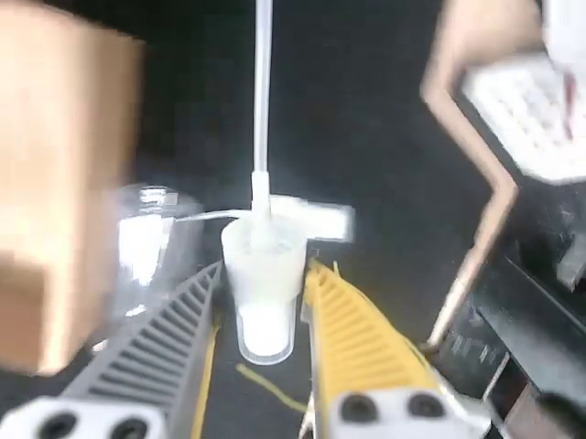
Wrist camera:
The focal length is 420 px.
In camera coordinates, the spot at pixel (383, 86) has a depth of 20.1 cm.
In camera coordinates, the spot at pixel (124, 265) has a depth of 24.1 cm.
The camera sees the spot at pixel (138, 219) at a depth of 23.2 cm.
The spot at pixel (127, 272) lies at roughly 24.2 cm from the camera.
Of the two, the spot at pixel (288, 419) and the spot at pixel (220, 91), the farther is the spot at pixel (288, 419).
The depth of the spot at pixel (454, 215) is 21.7 cm.
